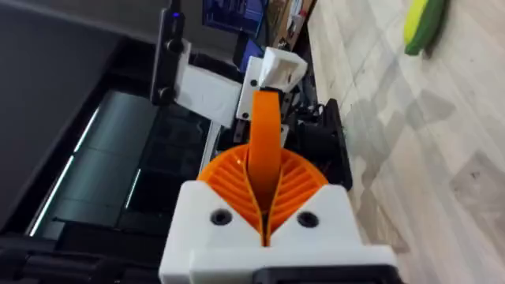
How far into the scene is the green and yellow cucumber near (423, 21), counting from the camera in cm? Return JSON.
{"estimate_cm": 30.7}
